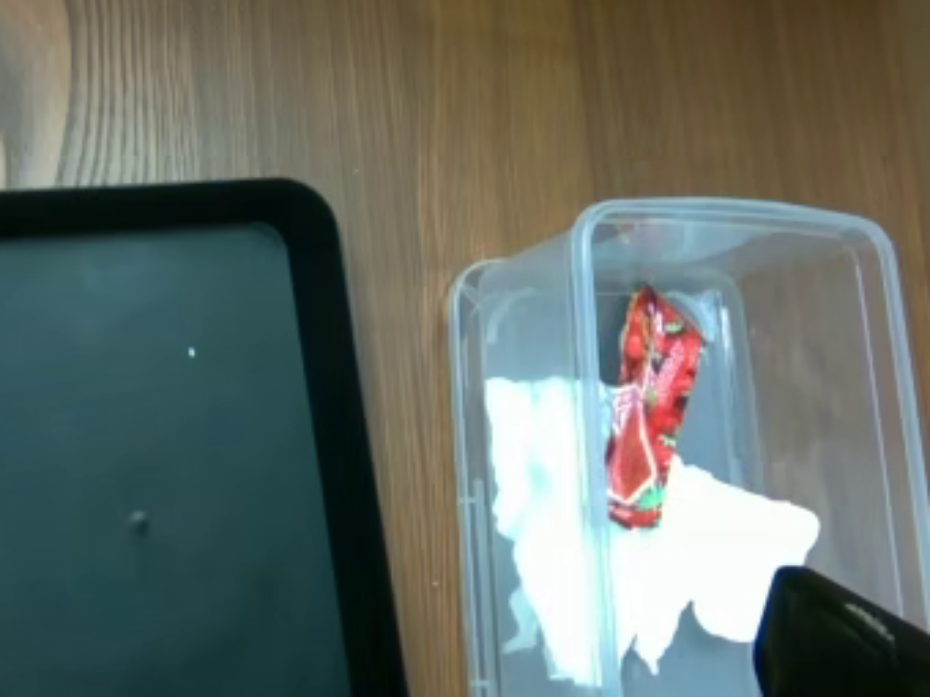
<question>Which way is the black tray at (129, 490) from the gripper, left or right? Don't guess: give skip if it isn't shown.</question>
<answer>The black tray at (129, 490)? left.</answer>
